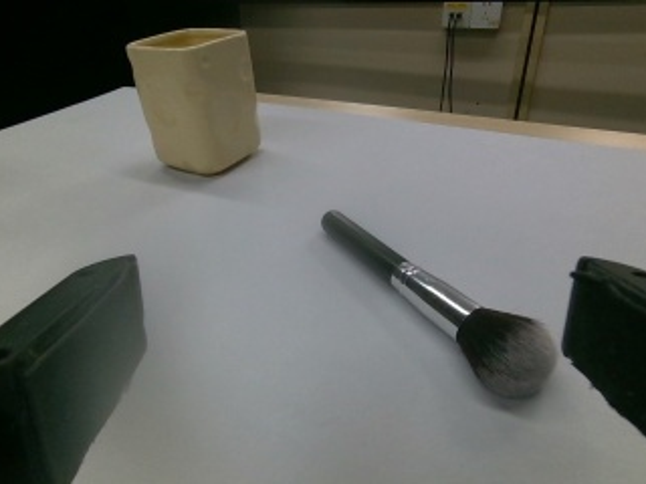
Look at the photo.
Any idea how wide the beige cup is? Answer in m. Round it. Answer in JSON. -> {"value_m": 0.10}
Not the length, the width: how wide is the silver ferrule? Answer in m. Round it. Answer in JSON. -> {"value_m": 0.02}
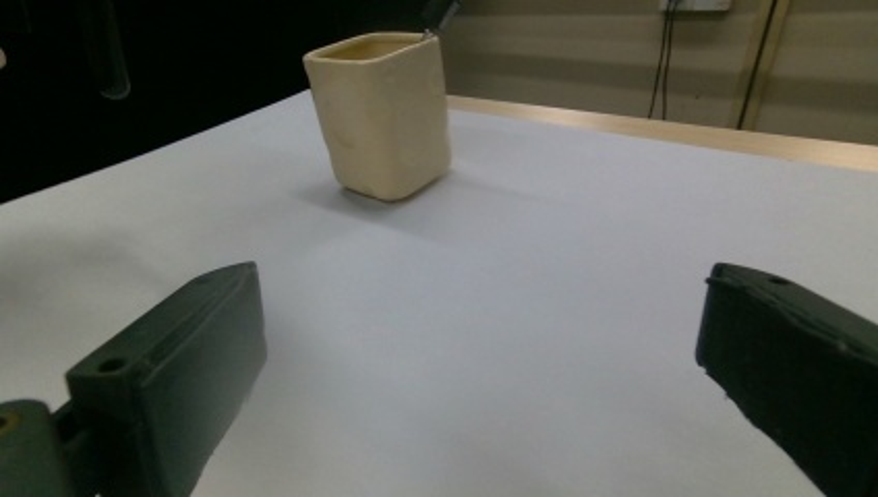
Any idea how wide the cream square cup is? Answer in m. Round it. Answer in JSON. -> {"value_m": 0.10}
